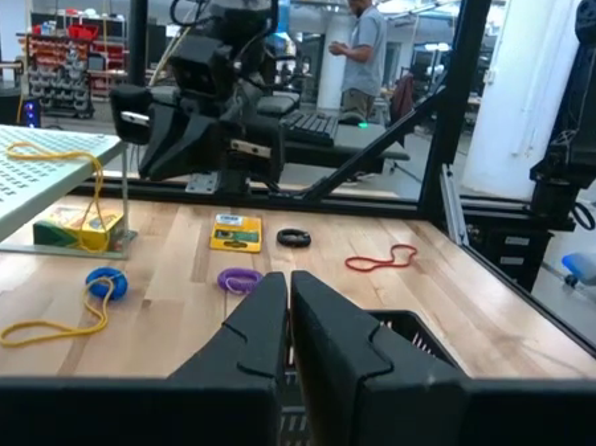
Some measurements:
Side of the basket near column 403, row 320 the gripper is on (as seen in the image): left
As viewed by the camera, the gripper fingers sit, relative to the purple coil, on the right.
